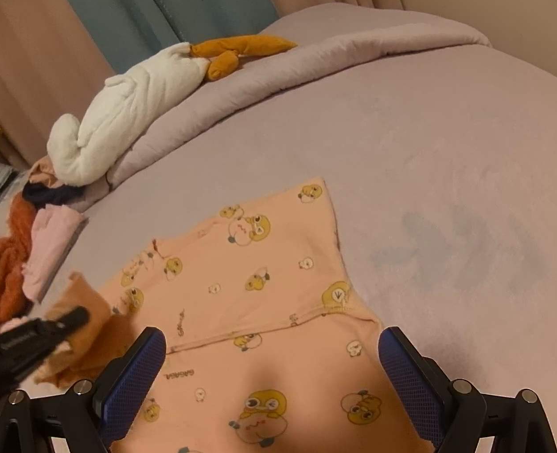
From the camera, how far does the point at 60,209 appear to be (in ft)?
1.863

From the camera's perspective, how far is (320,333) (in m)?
0.188

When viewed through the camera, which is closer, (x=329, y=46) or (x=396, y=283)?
(x=396, y=283)

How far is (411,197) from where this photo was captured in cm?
24.1

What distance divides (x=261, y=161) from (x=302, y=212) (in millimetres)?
151

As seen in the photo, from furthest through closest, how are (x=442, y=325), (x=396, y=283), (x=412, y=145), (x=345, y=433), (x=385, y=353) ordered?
1. (x=412, y=145)
2. (x=396, y=283)
3. (x=442, y=325)
4. (x=345, y=433)
5. (x=385, y=353)

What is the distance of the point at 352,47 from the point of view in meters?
0.499

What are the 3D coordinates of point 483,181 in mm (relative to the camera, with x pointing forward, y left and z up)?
(216, -204, 51)

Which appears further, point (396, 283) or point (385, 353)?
point (396, 283)

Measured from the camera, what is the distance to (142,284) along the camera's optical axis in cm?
31.3

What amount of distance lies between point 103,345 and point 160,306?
0.094 metres

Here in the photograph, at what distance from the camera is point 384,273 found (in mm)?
203

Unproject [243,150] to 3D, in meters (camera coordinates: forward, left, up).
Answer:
(0.442, 0.057, 0.126)

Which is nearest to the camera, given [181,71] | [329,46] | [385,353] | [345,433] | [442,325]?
[385,353]

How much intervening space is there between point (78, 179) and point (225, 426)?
0.671m

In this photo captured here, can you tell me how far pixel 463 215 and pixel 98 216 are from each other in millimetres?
708

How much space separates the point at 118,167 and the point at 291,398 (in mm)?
673

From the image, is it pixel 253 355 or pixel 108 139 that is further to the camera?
pixel 108 139

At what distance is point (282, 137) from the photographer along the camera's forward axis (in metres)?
0.418

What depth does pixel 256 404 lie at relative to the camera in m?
0.166

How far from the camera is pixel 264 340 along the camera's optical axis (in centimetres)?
20.2

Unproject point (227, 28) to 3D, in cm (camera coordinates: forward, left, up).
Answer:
(103.0, 23.1, 94.0)

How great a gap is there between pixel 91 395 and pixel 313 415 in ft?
0.465
